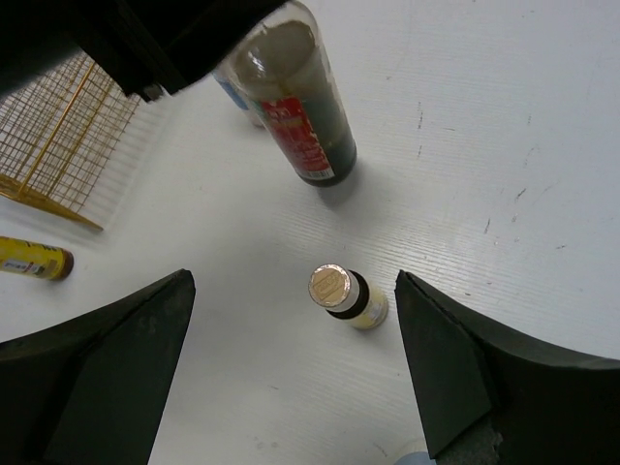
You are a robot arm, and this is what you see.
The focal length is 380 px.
the small yellow bottle seen at [22, 257] forward separation from fingertips along the approach axis ... 17.8 cm
end effector lateral offset to the silver-lidded jar seen at [352, 299] ... Right: 3.3 cm
gripper lateral delta to the small yellow bottle seen at [22, 257] ... Left: 33.4 cm
